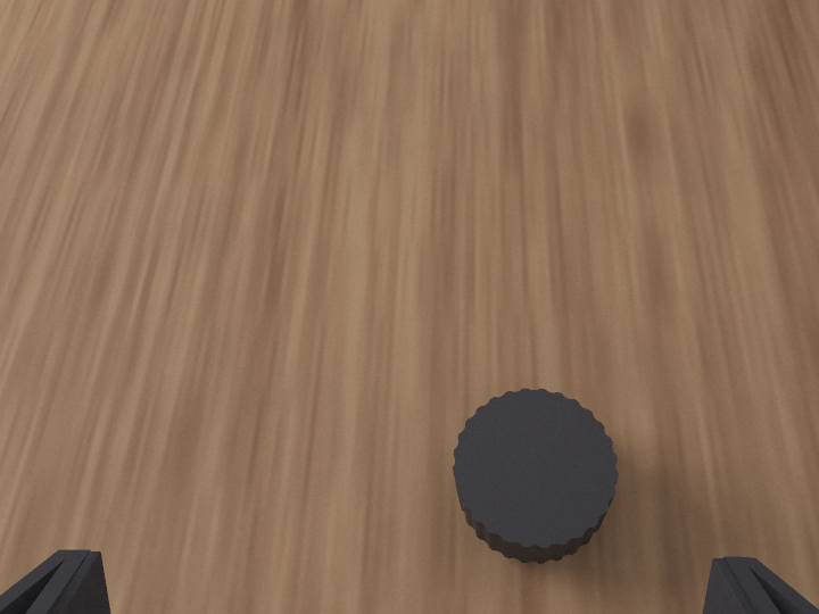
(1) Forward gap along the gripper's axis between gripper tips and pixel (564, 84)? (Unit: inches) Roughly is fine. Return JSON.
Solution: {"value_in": 7}
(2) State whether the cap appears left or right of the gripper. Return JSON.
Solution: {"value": "right"}
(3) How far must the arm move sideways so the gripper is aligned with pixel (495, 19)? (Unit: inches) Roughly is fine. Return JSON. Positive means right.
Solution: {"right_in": 1}
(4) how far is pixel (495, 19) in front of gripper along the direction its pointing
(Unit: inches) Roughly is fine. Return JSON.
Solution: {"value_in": 8}
